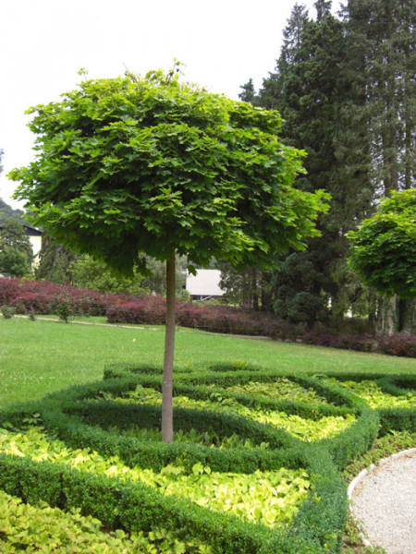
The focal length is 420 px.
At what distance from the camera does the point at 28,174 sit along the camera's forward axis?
3781 mm

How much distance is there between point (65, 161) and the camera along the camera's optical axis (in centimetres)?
368

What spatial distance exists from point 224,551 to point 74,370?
689 cm

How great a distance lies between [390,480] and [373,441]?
645 millimetres

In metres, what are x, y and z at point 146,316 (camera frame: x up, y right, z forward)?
(-1.99, -3.11, 21.41)

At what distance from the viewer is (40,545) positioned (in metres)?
2.42

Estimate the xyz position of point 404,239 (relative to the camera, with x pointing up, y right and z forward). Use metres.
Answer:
(0.63, 3.33, 7.16)

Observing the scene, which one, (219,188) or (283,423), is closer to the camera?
(219,188)

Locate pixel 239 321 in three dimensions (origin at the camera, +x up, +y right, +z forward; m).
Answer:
(-2.19, 1.56, 20.61)

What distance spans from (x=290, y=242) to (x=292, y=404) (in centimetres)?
264

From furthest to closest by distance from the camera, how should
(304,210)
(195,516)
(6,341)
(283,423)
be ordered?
(6,341) → (283,423) → (304,210) → (195,516)

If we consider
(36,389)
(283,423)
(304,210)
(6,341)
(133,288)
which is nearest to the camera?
(304,210)

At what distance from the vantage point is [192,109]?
369cm

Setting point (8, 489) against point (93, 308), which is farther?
point (93, 308)

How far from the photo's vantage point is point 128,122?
3.42 m

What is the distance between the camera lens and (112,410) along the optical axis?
4895 millimetres

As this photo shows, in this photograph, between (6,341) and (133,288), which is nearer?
(6,341)

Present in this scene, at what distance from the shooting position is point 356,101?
19.1m

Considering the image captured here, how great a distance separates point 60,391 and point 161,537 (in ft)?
10.9

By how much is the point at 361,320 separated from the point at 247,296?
7.38 meters

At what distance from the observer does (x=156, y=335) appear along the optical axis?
16219 mm

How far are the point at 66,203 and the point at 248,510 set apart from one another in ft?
8.97

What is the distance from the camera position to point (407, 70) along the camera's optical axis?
674 inches
